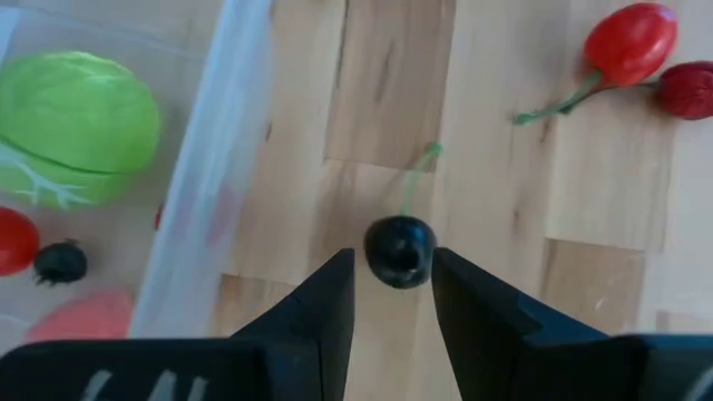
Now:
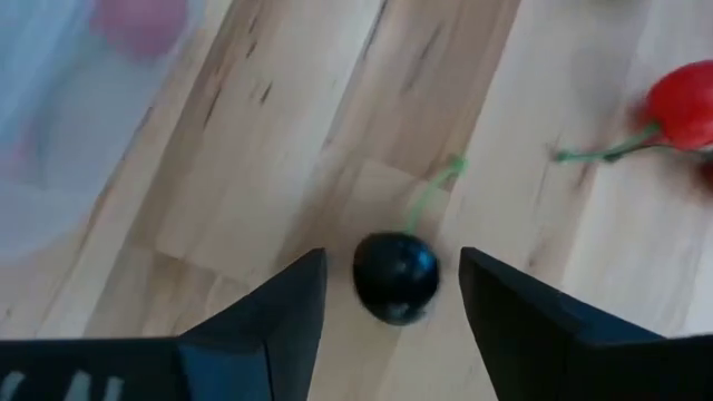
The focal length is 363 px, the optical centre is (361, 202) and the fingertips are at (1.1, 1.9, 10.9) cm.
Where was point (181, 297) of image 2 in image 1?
[243, 303]
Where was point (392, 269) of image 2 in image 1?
[395, 246]
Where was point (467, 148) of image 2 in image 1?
[440, 134]
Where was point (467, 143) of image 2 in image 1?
[439, 129]
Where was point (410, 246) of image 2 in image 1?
[406, 225]
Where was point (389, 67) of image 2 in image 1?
[359, 86]
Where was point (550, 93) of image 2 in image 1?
[501, 67]
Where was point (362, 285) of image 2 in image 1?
[374, 263]
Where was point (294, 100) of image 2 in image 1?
[291, 132]
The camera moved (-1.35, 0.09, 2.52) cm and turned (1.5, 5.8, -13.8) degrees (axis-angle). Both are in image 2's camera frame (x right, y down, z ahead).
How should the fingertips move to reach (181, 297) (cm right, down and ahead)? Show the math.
In image 1: (243, 303)
Lens distortion: small
Corrected for the turn = (243, 303) rotated by (-1.5, -5.8, 13.8) degrees = (177, 281)
Parallax in y = 281 - 297 = -16 px
Pixels from centre = 281 - 202 = 79 px
Depth = (focal length * move down - pixels from centre * move ahead) / parallax = (363 * 0.09 - 79 * 2.52) / (-16) = (32.67 - 199.08) / (-16) = -166.41 / (-16) = 10.4 cm
Right of the camera = (x - centre x) * depth / focal length = (181 - 361) * 10.4 / 363 = -5.2 cm
Down from the camera = (y - centre y) * depth / focal length = (297 - 202) * 10.4 / 363 = 2.7 cm
Offset = (right, down, depth) - fingertips = (-5.2, 2.7, 10.4) - (1.1, 1.9, 10.9) = (-6.3, 0.8, -0.5) cm
Between the fingers? no
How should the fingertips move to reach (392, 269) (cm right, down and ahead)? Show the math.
In image 1: (395, 246)
Lens distortion: small
Corrected for the turn = (395, 246) rotated by (-1.5, -5.8, 13.8) degrees = (346, 258)
Parallax in x = 346 - 392 = -46 px
Pixels from centre = 346 - 361 = -15 px
Depth = (focal length * move right - pixels from centre * move ahead) / parallax = (363 * (-1.35) - (-15) * 2.52) / (-46) = (-490.05 - (-37.8)) / (-46) = -452.25 / (-46) = 9.8 cm
Right of the camera = (x - centre x) * depth / focal length = (392 - 361) * 9.8 / 363 = 0.8 cm
Down from the camera = (y - centre y) * depth / focal length = (269 - 202) * 9.8 / 363 = 1.8 cm
Offset = (right, down, depth) - fingertips = (0.8, 1.8, 9.8) - (1.1, 1.9, 10.9) = (-0.3, -0.1, -1.1) cm
Between the fingers? yes
